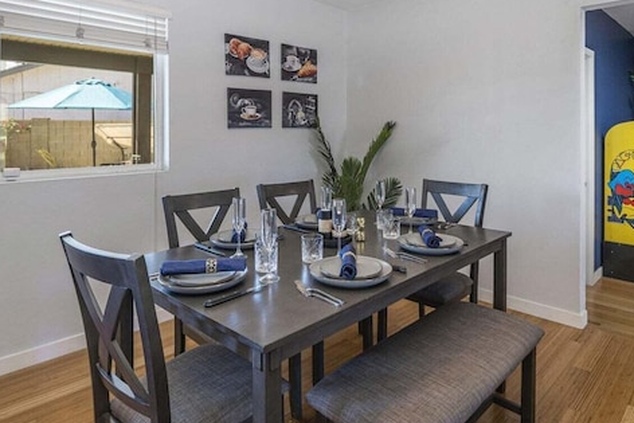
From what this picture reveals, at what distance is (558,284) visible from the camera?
3.15 metres

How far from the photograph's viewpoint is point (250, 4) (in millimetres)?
3479

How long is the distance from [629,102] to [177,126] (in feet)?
15.1

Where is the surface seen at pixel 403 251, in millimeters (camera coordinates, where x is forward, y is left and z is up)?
(1941, -378, -175)

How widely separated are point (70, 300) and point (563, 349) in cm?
305

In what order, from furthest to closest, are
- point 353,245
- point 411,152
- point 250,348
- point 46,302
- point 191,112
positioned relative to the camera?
point 411,152 → point 191,112 → point 46,302 → point 353,245 → point 250,348

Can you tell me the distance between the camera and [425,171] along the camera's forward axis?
3829 millimetres

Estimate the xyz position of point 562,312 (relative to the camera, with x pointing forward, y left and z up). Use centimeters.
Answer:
(312, -174, -71)

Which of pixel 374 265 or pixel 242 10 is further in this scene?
pixel 242 10

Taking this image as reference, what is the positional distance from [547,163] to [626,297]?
146 centimetres

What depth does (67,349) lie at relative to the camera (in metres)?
2.79

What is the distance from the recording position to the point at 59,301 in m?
2.75

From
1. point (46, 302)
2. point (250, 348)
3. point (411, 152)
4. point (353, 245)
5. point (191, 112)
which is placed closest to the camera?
point (250, 348)

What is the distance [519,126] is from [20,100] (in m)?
3.21

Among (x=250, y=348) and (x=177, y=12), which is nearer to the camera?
(x=250, y=348)

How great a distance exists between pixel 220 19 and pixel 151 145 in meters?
1.06

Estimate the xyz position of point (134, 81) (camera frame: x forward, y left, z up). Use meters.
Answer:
(3.06, 1.22, 0.87)

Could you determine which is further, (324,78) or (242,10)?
(324,78)

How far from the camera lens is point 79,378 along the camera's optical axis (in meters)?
2.52

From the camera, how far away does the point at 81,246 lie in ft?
4.17

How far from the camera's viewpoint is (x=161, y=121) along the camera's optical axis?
310 cm

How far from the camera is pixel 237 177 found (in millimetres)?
3510

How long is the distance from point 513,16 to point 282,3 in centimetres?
180
